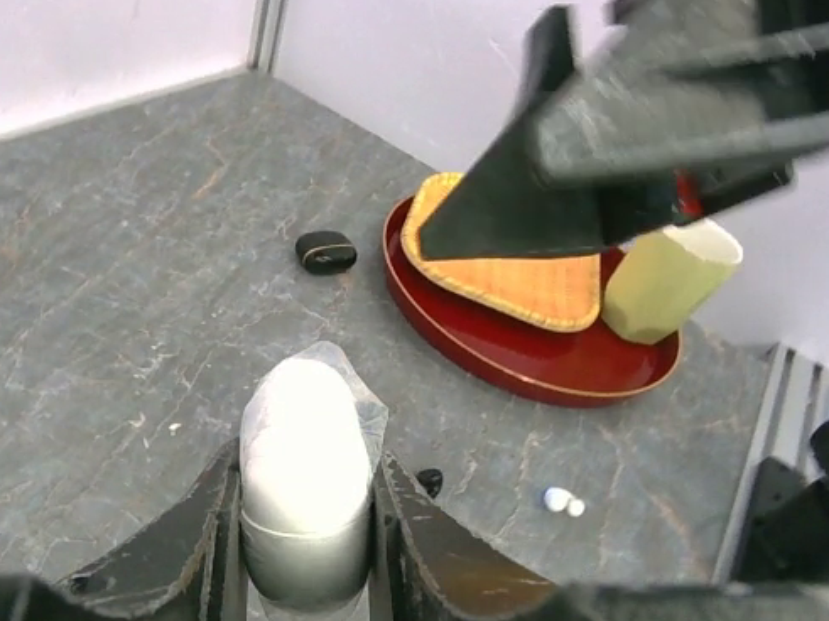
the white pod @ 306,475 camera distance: 115 millimeters
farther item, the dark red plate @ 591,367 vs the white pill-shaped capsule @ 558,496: The dark red plate
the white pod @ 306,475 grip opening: 22 millimeters
